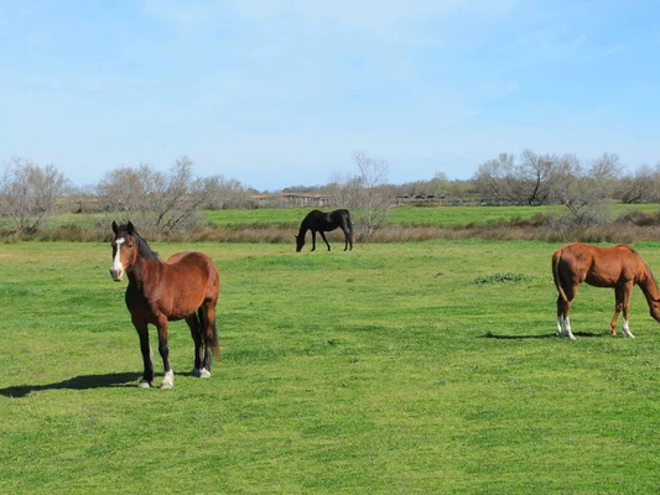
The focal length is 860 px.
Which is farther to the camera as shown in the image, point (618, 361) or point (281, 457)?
point (618, 361)

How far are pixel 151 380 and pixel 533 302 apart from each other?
9915 millimetres

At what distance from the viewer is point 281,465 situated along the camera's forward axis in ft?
24.1

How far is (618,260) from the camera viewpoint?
13.7 m

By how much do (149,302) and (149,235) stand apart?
36.2 m

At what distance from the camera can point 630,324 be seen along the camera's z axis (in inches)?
586

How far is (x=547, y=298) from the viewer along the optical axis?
1876 centimetres

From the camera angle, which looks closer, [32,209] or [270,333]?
[270,333]

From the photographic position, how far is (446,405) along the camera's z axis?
9.24 meters

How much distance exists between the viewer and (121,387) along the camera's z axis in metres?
10.9

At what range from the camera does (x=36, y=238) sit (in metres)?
46.4

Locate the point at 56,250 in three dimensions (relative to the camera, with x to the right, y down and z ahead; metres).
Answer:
(-12.41, 0.14, 38.94)

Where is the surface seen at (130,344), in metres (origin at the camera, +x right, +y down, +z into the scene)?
(-3.35, 1.63, 14.41)

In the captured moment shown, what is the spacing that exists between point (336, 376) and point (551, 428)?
11.9 feet

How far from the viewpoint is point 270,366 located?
1207 cm

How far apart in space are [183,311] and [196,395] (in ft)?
4.02

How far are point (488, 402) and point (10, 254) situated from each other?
31.9 meters

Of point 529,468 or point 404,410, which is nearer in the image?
point 529,468

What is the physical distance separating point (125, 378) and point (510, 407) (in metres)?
5.33

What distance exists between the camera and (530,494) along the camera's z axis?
20.4 feet

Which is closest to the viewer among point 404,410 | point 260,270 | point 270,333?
point 404,410

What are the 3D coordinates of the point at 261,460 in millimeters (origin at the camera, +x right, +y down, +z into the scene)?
(-598, 1875, 7527)

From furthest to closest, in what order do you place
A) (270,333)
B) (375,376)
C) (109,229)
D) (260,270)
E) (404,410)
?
(109,229) > (260,270) > (270,333) > (375,376) > (404,410)
